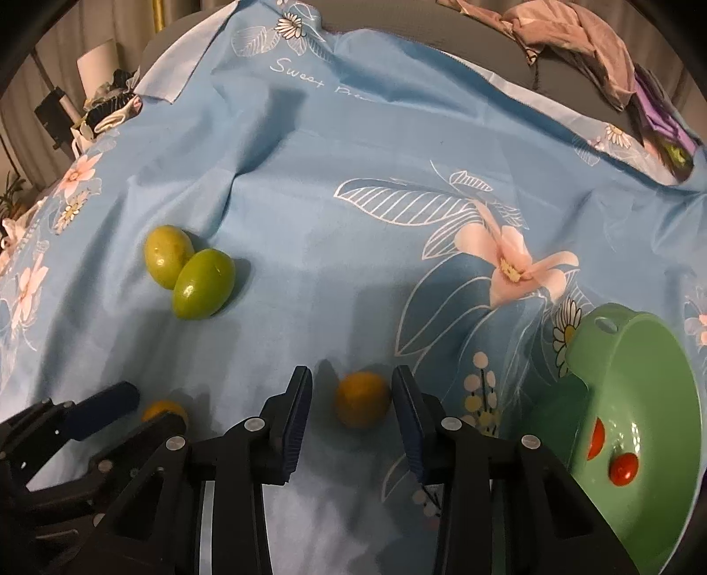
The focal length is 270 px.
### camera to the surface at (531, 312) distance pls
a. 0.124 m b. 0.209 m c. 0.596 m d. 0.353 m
a

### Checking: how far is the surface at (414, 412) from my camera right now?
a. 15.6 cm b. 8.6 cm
b

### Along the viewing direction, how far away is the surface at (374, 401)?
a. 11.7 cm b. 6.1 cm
a

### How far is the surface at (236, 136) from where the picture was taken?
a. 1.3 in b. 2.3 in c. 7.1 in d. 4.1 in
c

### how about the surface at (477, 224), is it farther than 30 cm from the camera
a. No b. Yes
a

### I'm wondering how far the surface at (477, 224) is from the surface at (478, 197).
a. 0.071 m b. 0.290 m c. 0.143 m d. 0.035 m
a

